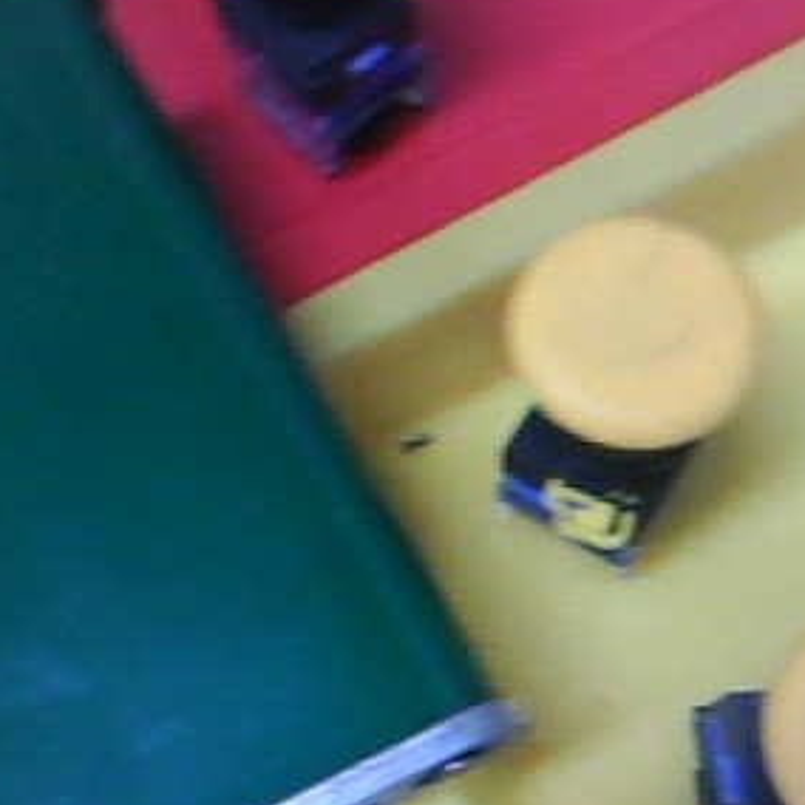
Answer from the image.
Edge to edge, how wide is the yellow button at pixel (x=630, y=330), in millimeters?
Roughly 37 millimetres.
What distance is the yellow button at pixel (x=630, y=330) from the camera at, in millimeters?
Roughly 211 millimetres.
